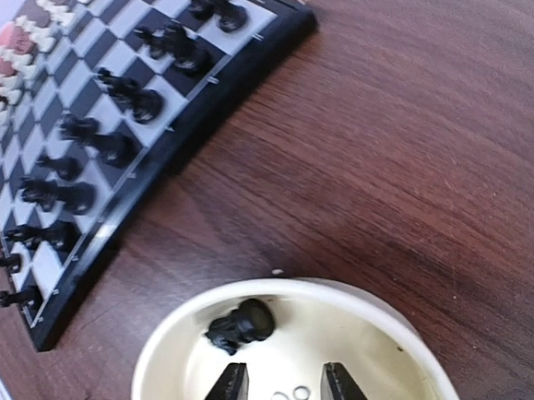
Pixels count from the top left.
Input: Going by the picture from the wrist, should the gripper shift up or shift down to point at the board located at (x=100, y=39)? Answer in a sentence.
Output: To point straight at the board located at (x=100, y=39), the robot's hand shifts in its camera picture up.
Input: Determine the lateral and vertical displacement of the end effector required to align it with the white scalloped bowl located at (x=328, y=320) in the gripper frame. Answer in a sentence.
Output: For the TCP to aim directly at the white scalloped bowl located at (x=328, y=320), the required in-plane correction is 0.017m right and 0.002m up.
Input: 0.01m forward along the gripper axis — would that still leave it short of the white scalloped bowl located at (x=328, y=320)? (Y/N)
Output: Y
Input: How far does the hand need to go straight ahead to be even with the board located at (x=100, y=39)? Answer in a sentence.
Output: The remaining forward travel before the fingers are even with the board located at (x=100, y=39) is 0.160m.
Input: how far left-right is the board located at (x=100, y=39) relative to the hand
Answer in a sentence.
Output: Lining my fingers up with the board located at (x=100, y=39) takes a sideways move of 0.138m left.
